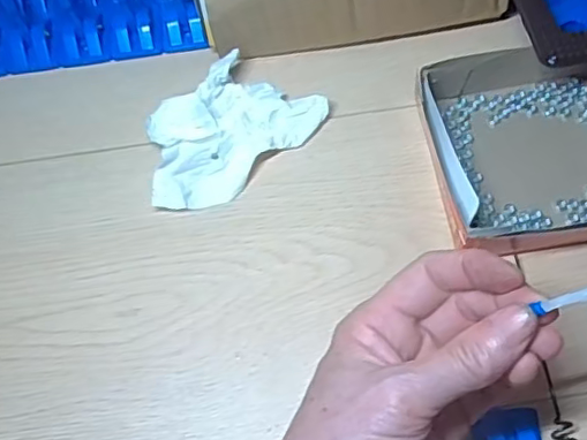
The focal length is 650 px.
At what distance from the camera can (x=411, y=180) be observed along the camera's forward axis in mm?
395

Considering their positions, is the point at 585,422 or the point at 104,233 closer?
the point at 585,422

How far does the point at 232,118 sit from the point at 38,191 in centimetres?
12.8

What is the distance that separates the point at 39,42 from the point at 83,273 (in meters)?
0.173

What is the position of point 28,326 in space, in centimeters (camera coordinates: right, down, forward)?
(-14.6, 5.9, 37.3)

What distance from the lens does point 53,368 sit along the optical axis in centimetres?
36.1

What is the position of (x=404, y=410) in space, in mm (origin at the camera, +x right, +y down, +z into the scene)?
(43, 73, 247)

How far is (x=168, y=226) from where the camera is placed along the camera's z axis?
39.4cm

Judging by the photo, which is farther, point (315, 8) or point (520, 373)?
point (315, 8)

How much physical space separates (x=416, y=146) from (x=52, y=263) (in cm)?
22.9

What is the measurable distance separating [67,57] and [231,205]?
0.534ft

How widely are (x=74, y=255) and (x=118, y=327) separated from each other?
0.181ft

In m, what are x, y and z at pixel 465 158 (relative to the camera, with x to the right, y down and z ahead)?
(0.106, -0.038, 0.394)

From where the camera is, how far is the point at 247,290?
1.223 ft

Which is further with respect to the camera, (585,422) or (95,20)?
(95,20)

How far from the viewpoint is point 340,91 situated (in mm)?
426

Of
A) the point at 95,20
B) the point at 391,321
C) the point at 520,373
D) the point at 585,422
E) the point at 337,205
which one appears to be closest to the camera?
the point at 520,373

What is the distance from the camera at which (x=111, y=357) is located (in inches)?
14.19

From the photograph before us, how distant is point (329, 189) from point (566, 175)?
14.5cm

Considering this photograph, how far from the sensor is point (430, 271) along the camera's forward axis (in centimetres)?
28.5

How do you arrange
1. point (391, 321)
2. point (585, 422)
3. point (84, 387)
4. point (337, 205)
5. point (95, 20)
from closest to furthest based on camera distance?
point (391, 321), point (585, 422), point (84, 387), point (337, 205), point (95, 20)

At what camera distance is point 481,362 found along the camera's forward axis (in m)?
0.251

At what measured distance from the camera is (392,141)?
40.9cm
